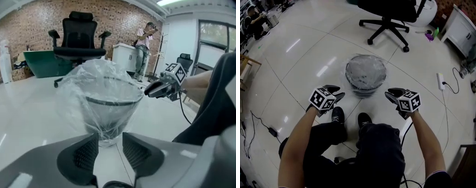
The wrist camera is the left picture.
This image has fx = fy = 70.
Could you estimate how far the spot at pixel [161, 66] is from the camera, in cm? 233.4 cm.
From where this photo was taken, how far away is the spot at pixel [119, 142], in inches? 12.0 in.
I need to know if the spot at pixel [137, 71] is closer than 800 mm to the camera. No.
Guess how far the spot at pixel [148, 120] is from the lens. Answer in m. 0.497 m.
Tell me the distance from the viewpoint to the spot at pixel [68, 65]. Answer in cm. 124.9 cm.
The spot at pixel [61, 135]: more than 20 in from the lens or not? No.
